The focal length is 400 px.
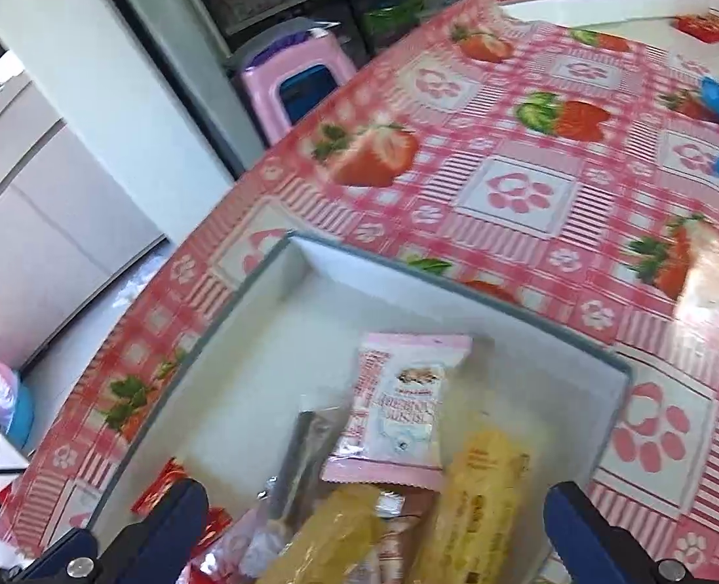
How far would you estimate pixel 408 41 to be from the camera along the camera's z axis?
1.101 ft

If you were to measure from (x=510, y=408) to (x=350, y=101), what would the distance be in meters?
0.27

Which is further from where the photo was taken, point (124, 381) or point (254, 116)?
point (254, 116)

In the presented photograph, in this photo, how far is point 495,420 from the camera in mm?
176

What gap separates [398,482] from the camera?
0.15m

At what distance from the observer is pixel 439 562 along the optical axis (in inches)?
4.79

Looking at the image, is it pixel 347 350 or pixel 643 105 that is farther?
pixel 643 105

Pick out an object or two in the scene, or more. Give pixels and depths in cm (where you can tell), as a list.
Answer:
- shallow grey tray (598, 416)
- yellow packet (474, 522): 12.9 cm
- tan bar (303, 572): 12.9 cm
- pink packet (401, 408): 17.1 cm

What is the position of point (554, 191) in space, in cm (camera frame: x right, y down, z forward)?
(13.3, -7.4, 25.2)

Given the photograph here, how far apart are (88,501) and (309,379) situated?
18.3 cm

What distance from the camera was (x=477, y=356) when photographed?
0.20m

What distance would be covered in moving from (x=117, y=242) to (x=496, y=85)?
127.4cm

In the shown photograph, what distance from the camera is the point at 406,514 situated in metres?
0.15

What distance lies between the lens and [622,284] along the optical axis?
19.7 cm

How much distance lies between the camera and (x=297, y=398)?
21.5cm

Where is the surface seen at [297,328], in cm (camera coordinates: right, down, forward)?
(-3.8, 2.2, 24.3)

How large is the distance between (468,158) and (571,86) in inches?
6.72

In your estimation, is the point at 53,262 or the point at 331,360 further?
the point at 53,262
